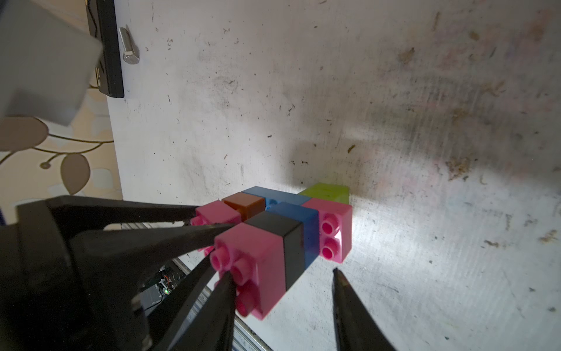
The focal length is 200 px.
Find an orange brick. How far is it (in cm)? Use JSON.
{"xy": [242, 202], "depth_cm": 16.0}
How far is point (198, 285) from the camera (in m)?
0.125
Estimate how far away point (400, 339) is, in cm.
17.2
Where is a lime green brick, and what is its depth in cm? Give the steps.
Position in the image: (326, 193)
Endpoints: (307, 188), (349, 195)
Size in the image = √((349 − 307)² + (195 − 188)²) = 43 px
True size ≈ 3.7 cm
Distance from the camera = focal length × true size / size in the image = 200 × 3.7 / 43 = 17.2 cm
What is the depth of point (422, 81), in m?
0.131
